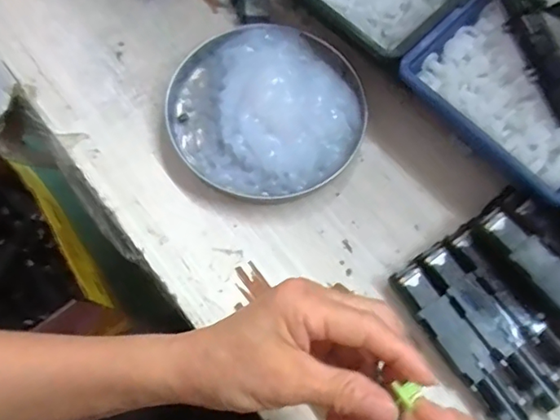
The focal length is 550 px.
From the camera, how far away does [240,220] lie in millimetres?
397

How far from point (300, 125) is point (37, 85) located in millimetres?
214

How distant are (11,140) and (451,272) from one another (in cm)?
36.2

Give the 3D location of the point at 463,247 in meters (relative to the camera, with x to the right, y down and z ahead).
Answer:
(0.123, 0.025, 0.377)

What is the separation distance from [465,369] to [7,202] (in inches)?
28.45

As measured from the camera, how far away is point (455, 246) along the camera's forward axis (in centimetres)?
37.8

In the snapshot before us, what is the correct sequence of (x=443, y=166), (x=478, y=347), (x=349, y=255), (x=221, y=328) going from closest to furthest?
1. (x=221, y=328)
2. (x=478, y=347)
3. (x=349, y=255)
4. (x=443, y=166)

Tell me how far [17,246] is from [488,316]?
679 millimetres

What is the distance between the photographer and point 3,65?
0.441 metres

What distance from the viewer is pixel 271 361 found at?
0.250m

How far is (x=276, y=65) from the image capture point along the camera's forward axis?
41.1 centimetres

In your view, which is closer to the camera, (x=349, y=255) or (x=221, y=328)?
(x=221, y=328)

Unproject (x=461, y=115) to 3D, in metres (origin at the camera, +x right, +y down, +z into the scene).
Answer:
(0.125, -0.065, 0.384)

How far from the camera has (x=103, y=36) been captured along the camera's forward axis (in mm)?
450

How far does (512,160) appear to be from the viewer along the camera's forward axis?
37.1cm

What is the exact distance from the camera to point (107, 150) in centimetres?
41.4

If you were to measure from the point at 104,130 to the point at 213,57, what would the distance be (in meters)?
0.104

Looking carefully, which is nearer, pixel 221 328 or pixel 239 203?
pixel 221 328

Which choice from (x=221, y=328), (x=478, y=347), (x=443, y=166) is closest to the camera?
(x=221, y=328)

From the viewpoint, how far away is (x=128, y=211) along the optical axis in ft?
1.298

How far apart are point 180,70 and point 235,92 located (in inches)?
2.06

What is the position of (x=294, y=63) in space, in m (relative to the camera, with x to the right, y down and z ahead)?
(0.011, -0.111, 0.415)
